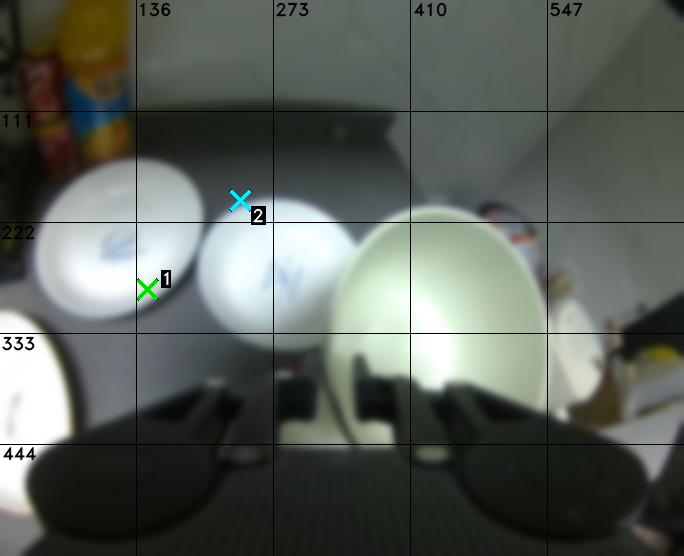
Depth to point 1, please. 0.271 meters
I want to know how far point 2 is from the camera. 0.370 meters
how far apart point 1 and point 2 0.160 meters
